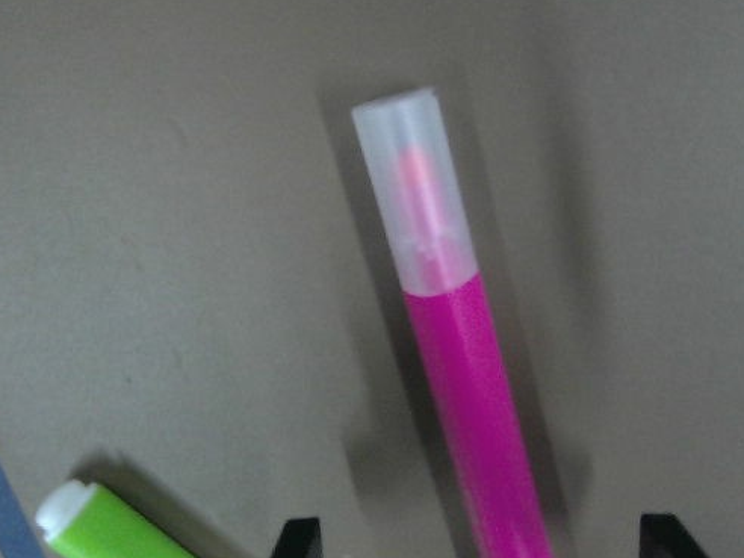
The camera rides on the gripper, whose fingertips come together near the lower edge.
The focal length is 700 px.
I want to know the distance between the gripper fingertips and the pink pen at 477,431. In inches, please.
1.3
